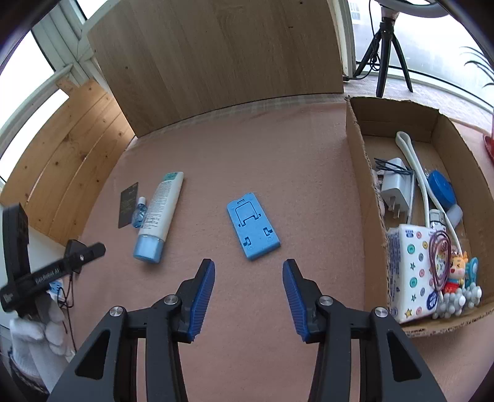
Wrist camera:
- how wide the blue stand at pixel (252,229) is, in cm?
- 3.7 centimetres
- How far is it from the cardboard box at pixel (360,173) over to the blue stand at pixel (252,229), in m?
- 0.131 metres
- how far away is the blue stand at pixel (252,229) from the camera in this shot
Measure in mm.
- 203 millimetres
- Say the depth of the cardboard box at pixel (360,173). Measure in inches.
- 6.8 inches
